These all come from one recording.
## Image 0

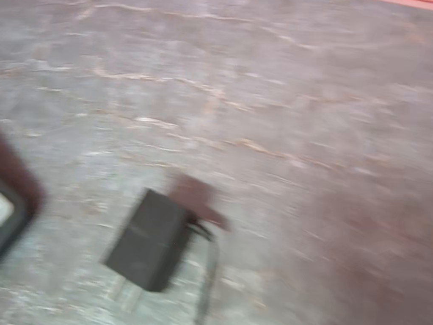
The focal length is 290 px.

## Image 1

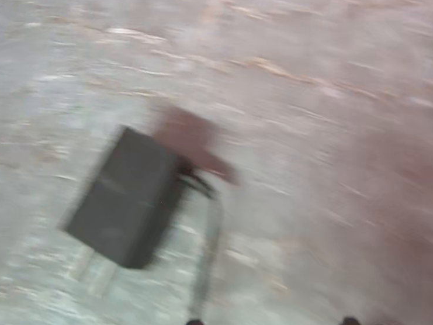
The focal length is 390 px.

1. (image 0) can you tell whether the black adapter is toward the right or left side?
left
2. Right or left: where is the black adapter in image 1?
left
